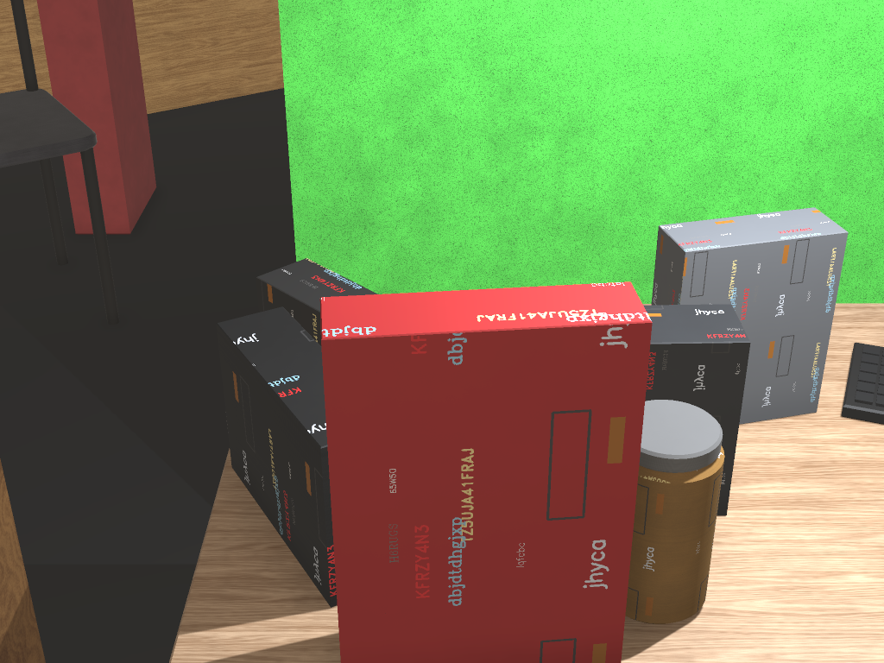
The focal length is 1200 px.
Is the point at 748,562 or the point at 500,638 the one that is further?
the point at 748,562

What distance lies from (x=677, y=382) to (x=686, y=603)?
17.0 cm

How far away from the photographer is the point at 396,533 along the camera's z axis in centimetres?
78.0

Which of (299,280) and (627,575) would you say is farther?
(299,280)

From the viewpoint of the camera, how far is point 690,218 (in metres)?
1.620

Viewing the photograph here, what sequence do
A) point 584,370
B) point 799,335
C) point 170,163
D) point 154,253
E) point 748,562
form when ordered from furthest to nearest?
point 170,163 → point 154,253 → point 799,335 → point 748,562 → point 584,370

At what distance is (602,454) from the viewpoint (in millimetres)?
766

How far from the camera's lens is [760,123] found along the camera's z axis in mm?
1555

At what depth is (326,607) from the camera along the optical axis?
91.2 centimetres

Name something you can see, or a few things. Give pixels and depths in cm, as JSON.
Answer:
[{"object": "jar", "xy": [674, 512], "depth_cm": 83.6}]

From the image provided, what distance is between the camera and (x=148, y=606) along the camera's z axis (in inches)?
77.71

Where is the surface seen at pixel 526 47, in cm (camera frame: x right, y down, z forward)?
(10.5, -35.5, 150.9)

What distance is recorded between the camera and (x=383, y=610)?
2.662ft

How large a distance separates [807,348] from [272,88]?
349.4 cm

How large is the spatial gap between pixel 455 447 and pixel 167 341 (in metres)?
2.091

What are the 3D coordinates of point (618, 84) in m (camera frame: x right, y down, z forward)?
(0.224, -0.314, 1.531)

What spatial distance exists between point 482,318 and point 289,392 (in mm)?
230

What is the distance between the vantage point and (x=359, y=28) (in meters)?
1.498
